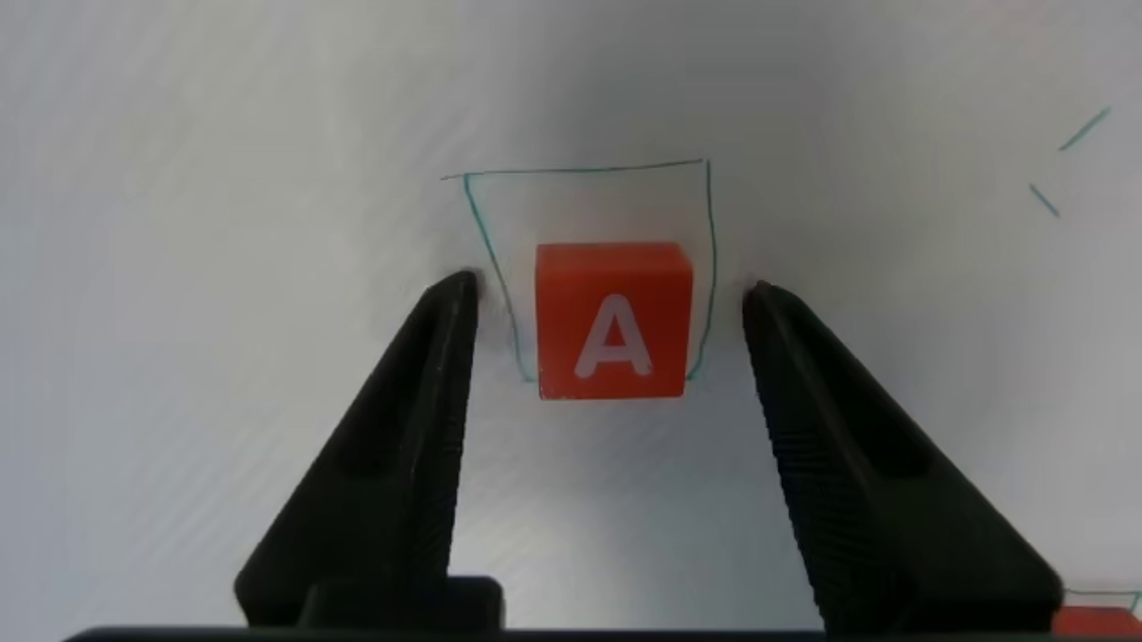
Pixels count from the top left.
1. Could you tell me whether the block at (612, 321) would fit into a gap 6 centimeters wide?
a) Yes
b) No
a
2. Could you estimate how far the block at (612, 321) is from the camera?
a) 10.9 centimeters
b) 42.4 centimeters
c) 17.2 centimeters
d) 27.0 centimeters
a
